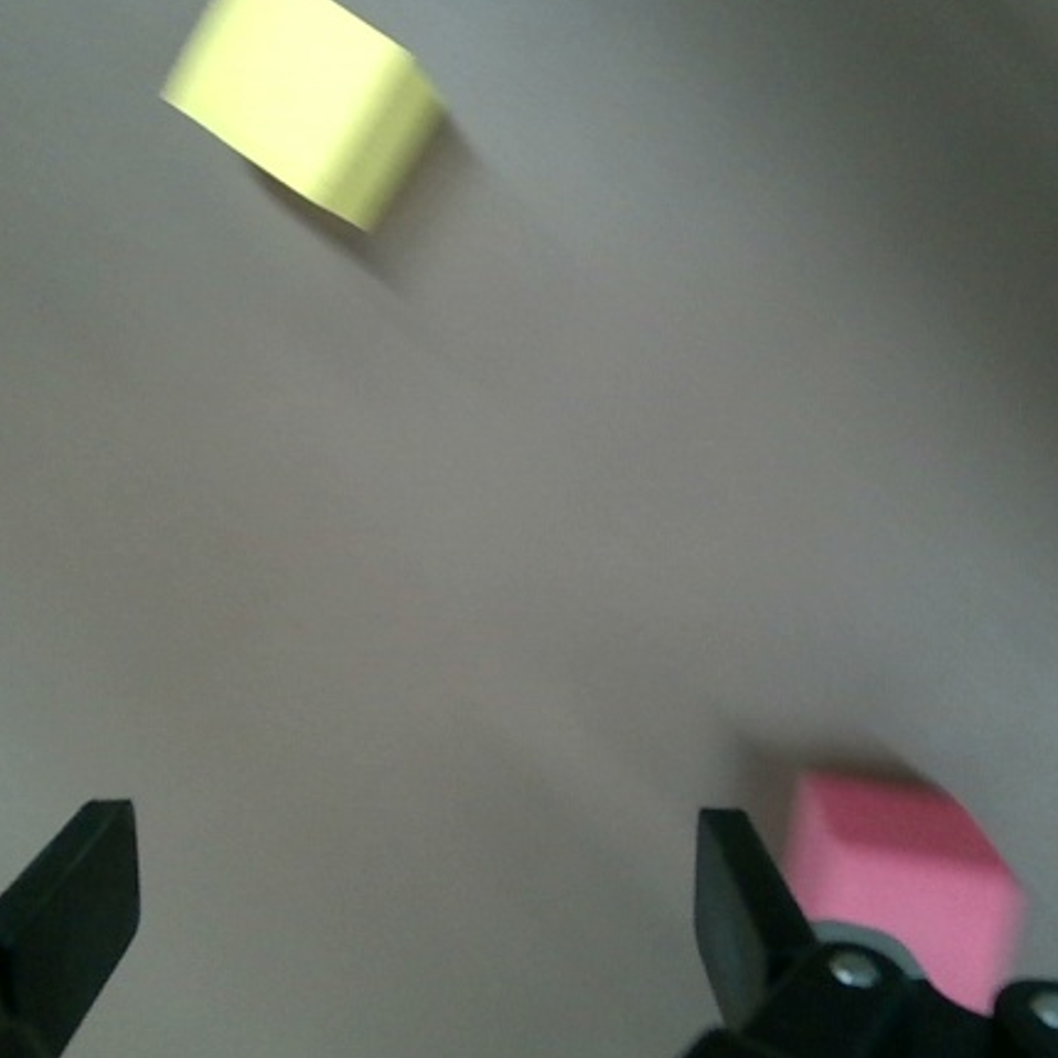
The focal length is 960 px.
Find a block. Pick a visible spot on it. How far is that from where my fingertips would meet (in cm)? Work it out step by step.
Where the fingertips would meet: pixel (425, 827), depth ~ 16.4 cm
Block: pixel (281, 72), depth ~ 32.0 cm
Ahead = object depth - fingertip depth = 32.0 - 16.4 = 15.6 cm
Right of the fingertips ~ -5.9 cm
Down from the fingertips ~ -19.8 cm
Total distance = sqrt(ahead**2 + right**2 + down**2) = sqrt(15.6**2 + (-5.9)**2 + (-19.8)**2) = 25.9 cm
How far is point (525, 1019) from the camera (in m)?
0.416
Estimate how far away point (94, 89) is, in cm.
39.9
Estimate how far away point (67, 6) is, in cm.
39.7
